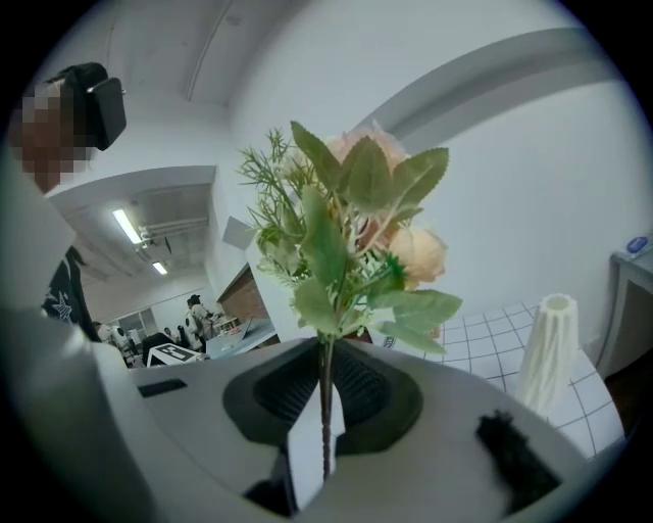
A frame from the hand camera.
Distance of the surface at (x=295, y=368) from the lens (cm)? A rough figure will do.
7
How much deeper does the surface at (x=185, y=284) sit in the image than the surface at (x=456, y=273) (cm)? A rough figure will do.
317
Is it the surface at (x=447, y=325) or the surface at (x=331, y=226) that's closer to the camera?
surface at (x=331, y=226)
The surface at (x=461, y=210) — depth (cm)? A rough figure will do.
40
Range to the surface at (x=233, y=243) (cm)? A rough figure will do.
114
